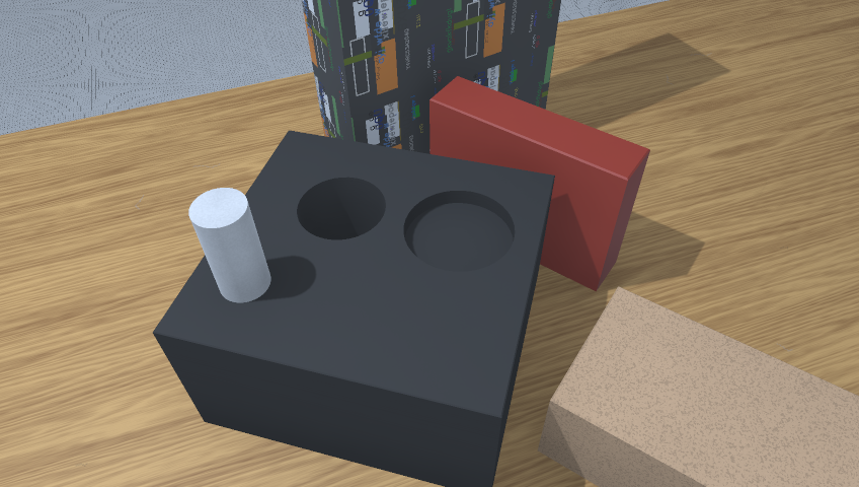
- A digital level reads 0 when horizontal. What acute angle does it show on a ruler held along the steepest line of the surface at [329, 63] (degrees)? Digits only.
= 90
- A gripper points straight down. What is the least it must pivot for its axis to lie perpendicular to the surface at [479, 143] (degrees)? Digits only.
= 90
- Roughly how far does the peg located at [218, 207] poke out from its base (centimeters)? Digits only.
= 4.4
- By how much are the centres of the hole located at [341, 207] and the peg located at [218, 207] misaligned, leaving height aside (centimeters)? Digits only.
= 5.7
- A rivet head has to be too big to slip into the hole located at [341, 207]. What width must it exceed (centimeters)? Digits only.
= 4.1
